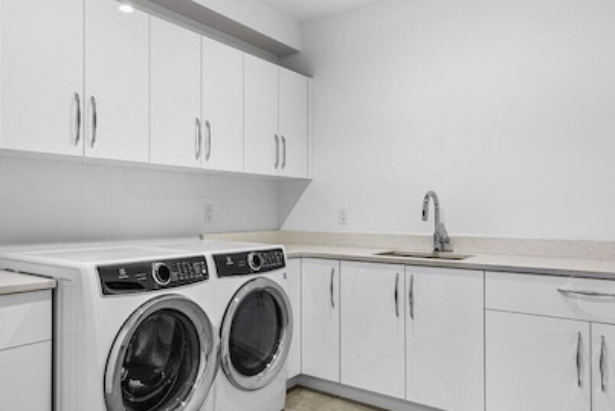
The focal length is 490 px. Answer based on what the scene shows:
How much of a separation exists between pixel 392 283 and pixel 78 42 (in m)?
1.98

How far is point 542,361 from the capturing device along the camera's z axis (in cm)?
237

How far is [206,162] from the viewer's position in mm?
2791

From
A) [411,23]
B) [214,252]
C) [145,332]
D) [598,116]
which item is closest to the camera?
[145,332]

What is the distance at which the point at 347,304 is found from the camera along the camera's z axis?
2.89 metres

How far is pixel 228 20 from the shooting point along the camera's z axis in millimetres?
3077

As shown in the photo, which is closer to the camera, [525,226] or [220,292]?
[220,292]

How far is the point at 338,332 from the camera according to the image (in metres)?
2.93

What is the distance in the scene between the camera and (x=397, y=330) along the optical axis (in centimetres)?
274

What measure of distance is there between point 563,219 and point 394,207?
3.11 feet

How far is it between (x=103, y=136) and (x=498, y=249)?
2.26 metres

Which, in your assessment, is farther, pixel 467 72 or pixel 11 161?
pixel 467 72

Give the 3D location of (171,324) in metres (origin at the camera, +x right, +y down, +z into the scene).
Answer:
(-0.57, 0.50, 1.99)

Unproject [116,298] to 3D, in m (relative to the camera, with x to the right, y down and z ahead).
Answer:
(-0.68, 0.33, 1.68)

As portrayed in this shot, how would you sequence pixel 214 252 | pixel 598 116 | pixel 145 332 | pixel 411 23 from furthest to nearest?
pixel 411 23, pixel 598 116, pixel 214 252, pixel 145 332

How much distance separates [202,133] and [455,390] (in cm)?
189

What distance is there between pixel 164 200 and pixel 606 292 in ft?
7.39

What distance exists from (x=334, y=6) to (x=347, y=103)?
2.18 ft

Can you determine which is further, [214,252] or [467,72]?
[467,72]

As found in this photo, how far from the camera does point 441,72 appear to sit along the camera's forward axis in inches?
127

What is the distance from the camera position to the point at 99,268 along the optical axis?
5.42 feet

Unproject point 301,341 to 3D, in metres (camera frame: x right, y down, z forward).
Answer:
(-0.05, 0.84, 3.05)

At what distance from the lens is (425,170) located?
3269 mm
